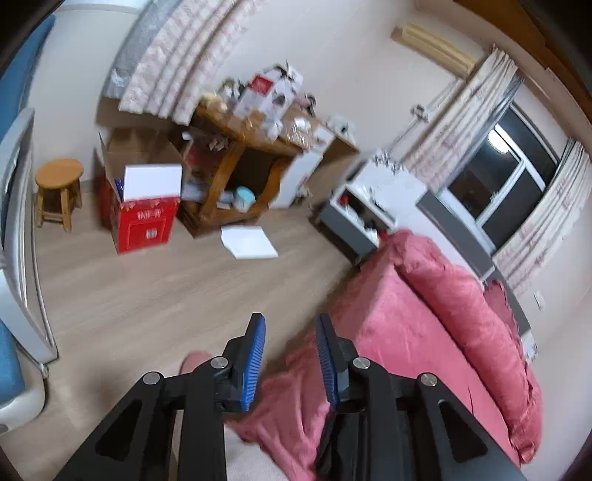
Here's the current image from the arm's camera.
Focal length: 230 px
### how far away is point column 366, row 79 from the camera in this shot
161.2 cm.

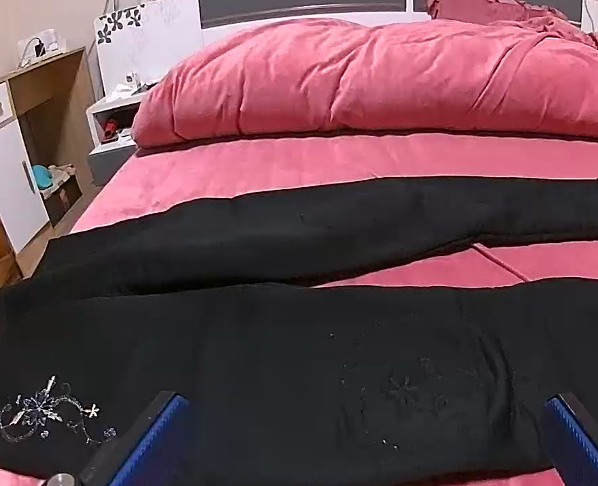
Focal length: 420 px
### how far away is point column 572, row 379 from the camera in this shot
26.9 cm.

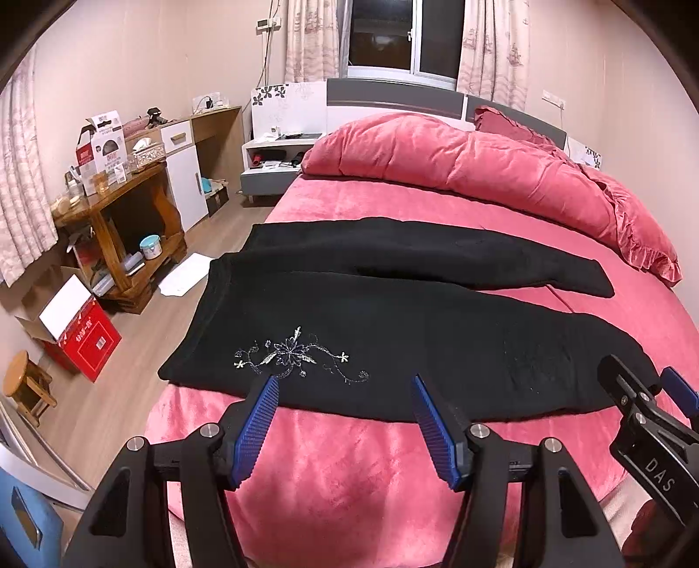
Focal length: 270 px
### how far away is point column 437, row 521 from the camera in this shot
17.5 cm.

